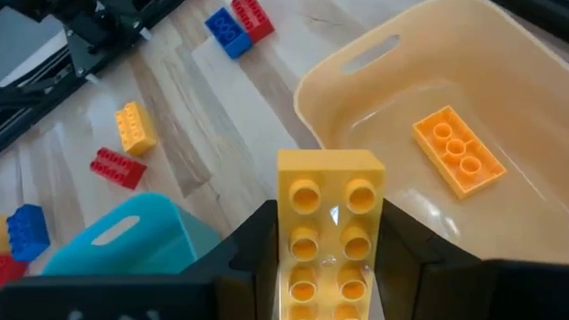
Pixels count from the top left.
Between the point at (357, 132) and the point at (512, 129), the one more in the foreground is the point at (512, 129).
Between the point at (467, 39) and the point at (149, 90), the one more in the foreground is the point at (467, 39).
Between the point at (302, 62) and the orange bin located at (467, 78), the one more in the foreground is the orange bin located at (467, 78).
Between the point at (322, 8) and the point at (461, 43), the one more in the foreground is the point at (461, 43).
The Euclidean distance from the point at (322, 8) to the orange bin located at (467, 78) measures 18.5cm.
